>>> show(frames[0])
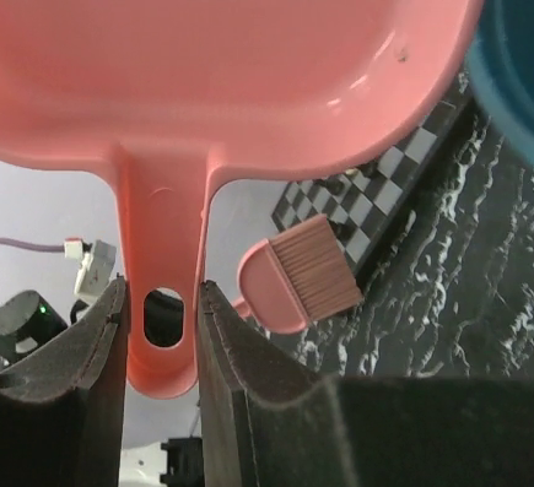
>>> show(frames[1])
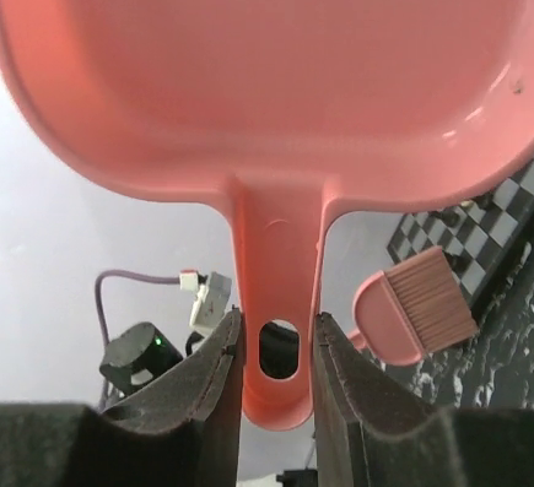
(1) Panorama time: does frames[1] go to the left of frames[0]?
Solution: yes
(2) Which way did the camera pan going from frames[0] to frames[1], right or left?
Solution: left
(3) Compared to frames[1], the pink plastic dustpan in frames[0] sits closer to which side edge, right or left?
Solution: left
